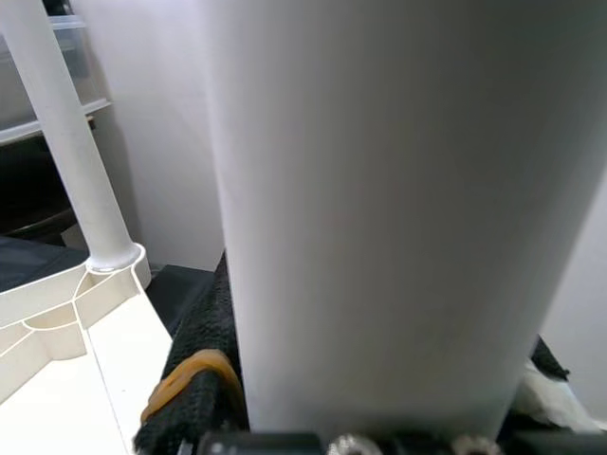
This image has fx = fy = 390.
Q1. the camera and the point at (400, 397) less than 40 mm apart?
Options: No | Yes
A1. No

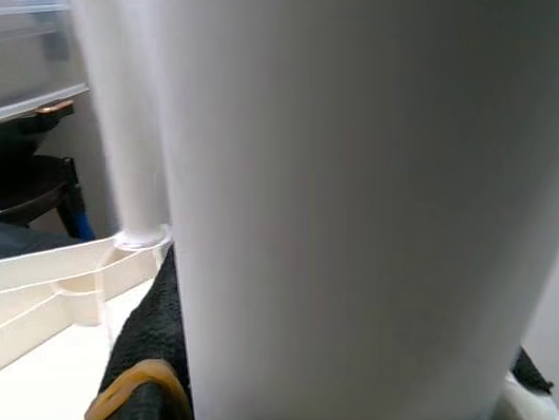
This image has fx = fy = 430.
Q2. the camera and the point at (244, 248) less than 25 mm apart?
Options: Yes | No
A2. No

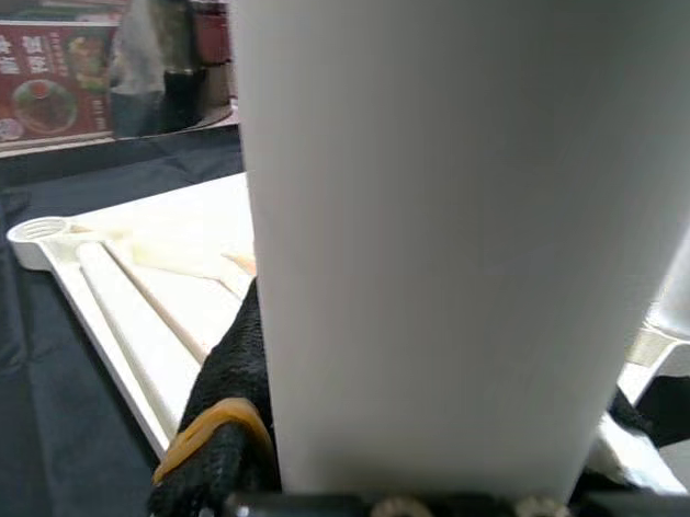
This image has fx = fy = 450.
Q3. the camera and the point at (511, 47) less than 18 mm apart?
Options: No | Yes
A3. No

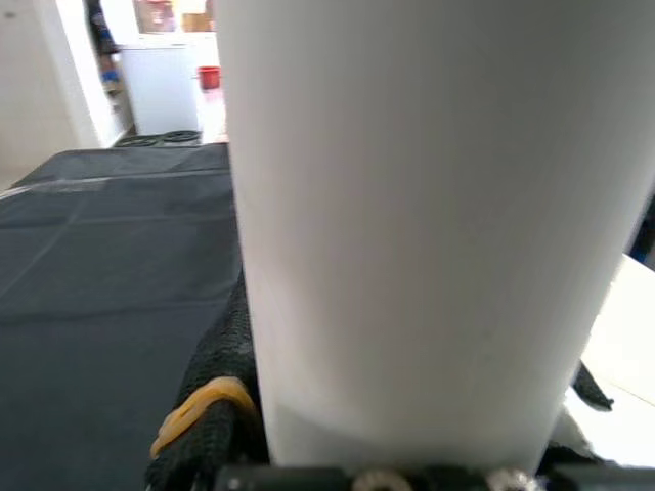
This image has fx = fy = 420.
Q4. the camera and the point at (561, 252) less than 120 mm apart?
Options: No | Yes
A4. Yes

